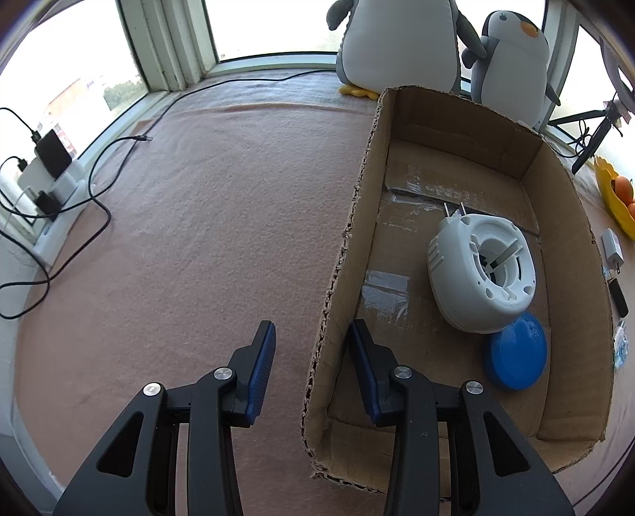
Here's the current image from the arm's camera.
(1) Okay, how far behind the point at (410, 329) does the point at (385, 261) sit?
Solution: about 0.022 m
(2) Is the point at (123, 341) at a shallower depth than the point at (262, 56)?
Solution: yes
(3) The point at (217, 397) — depth?
Solution: about 0.066 m
(4) Along the viewing direction, how far away is the point at (325, 384)?
Solution: about 0.084 m
(5) How far apart are the point at (262, 56) and the point at (159, 373) in real space, point to point?
Solution: about 0.535 m
(6) Say the depth of the point at (159, 373).
Solution: about 0.125 m
